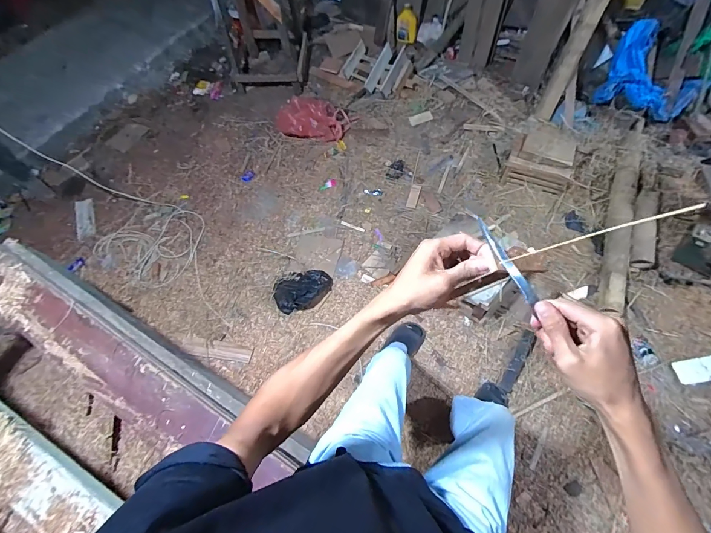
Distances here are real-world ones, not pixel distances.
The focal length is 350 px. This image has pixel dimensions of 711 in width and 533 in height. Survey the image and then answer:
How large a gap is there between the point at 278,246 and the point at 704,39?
189.3 cm

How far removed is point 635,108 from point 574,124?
22.3cm

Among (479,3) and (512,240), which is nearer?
(512,240)

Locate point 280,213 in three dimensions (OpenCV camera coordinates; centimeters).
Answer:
(-33.4, -23.7, 154.1)

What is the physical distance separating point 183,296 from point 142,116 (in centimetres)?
106.1

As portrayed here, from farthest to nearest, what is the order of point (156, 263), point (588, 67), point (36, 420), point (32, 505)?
point (588, 67)
point (156, 263)
point (36, 420)
point (32, 505)

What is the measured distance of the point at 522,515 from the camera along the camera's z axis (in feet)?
3.421

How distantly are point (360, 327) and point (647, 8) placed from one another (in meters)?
1.964

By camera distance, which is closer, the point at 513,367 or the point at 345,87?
the point at 513,367

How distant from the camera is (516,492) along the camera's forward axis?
106.9 centimetres

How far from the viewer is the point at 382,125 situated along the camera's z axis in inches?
69.33

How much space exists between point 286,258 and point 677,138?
1776mm

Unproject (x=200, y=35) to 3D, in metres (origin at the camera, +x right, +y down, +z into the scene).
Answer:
(-0.912, -1.360, 2.041)

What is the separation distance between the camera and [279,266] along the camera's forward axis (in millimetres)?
1428

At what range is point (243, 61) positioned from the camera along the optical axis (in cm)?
200.7

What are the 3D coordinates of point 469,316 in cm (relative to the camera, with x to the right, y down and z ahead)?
(43.2, 18.9, 131.4)

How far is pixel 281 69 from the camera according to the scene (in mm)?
1859

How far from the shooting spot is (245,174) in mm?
1645

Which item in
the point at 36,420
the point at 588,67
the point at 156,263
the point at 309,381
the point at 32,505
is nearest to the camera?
the point at 309,381

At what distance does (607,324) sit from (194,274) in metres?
1.397

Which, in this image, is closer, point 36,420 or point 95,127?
point 36,420

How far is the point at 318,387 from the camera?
0.405 m

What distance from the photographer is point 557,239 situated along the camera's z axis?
1.438 m
